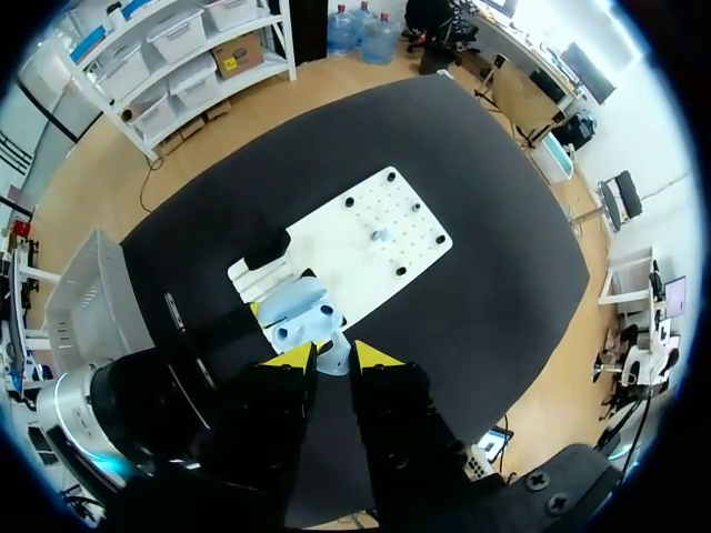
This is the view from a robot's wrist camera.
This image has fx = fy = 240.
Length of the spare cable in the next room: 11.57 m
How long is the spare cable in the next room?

11.57 m

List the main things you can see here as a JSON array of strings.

["black table", "white board with pegs", "gripper with yellow-tipped fingers", "white plastic crate", "white shelves", "storage bins", "cardboard box", "blue water bottles", "chairs", "desks", "monitors"]

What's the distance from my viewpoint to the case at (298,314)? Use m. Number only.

0.148

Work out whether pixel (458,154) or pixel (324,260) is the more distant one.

pixel (458,154)

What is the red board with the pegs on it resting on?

The board is white; it's on a black table.

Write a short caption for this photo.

Robot gripper over a white pegboard in a workshop

